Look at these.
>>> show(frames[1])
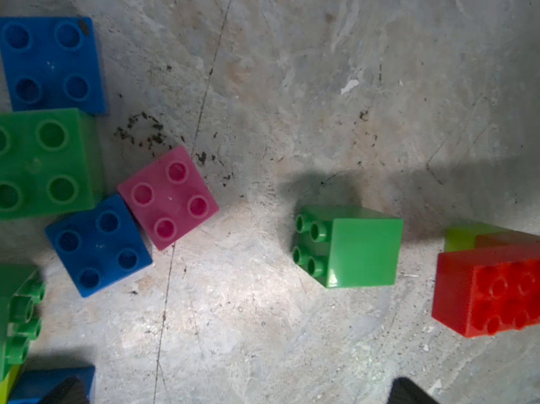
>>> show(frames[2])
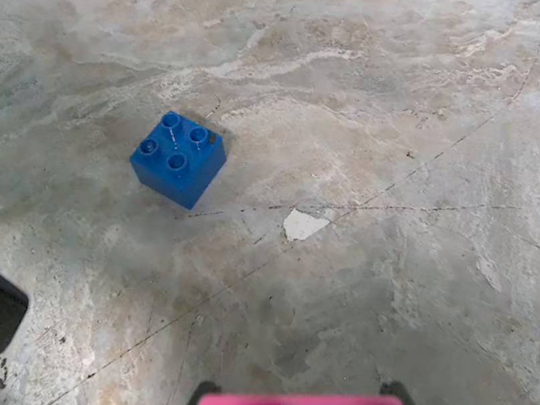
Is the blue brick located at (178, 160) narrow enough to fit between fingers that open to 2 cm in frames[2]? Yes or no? No.
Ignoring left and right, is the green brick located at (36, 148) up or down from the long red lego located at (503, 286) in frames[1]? Up.
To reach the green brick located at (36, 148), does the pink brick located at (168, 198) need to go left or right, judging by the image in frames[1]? Left.
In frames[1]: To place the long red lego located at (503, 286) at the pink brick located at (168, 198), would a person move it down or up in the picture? Up.
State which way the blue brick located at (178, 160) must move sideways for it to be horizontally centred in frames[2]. Right.
